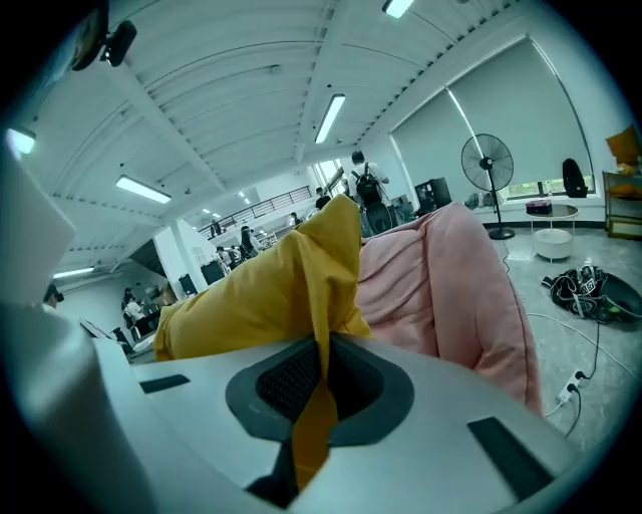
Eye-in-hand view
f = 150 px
Question: Work out how far the pink seat located at (x=450, y=280) is from the camera's viewpoint.
[A] 41 centimetres [B] 26 centimetres [C] 17 centimetres
Answer: [B] 26 centimetres

Question: Need the closer of the spot at (x=354, y=130) and the spot at (x=255, y=131) to the camera.
[A] the spot at (x=354, y=130) [B] the spot at (x=255, y=131)
Answer: [B] the spot at (x=255, y=131)

Question: From the camera, how far is the spot at (x=210, y=271)?
[A] 329 centimetres [B] 178 centimetres
Answer: [A] 329 centimetres

Question: How far are the spot at (x=354, y=130) and the pink seat located at (x=450, y=280) from each other?
[A] 243 centimetres [B] 421 centimetres
Answer: [B] 421 centimetres

Question: what depth is the spot at (x=236, y=228) at
[A] 502 centimetres [B] 318 centimetres
Answer: [A] 502 centimetres

Question: What is the direct line distance between the spot at (x=416, y=213) and the spot at (x=236, y=228)?
[A] 396 centimetres [B] 563 centimetres
Answer: [B] 563 centimetres

Question: Need depth of the spot at (x=263, y=147) from the camera.
[A] 351 centimetres [B] 248 centimetres [C] 498 centimetres
Answer: [B] 248 centimetres

